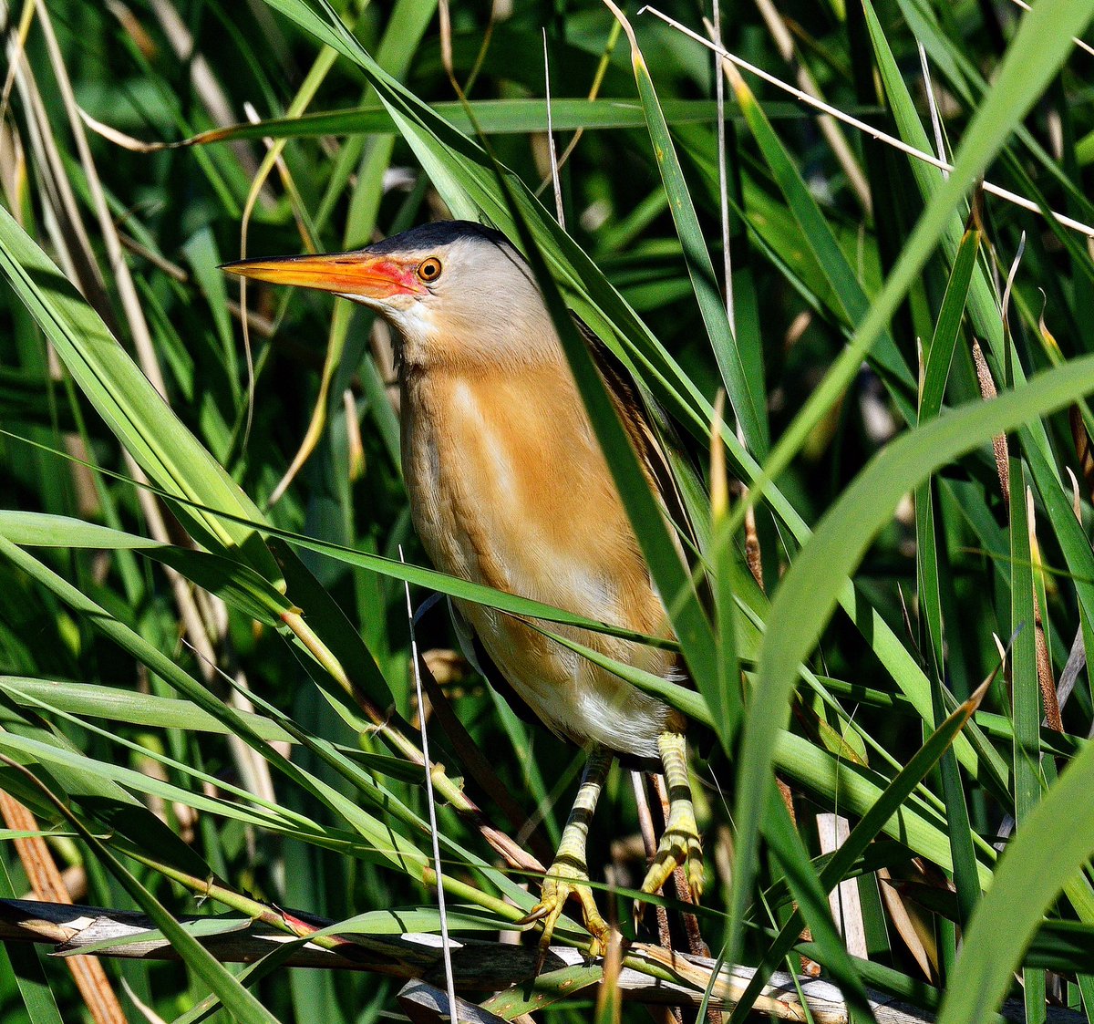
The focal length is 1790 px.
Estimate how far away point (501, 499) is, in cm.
54.6
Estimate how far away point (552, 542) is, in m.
0.55
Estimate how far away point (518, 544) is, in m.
0.54
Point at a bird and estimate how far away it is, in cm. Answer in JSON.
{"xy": [524, 515], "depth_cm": 54.5}
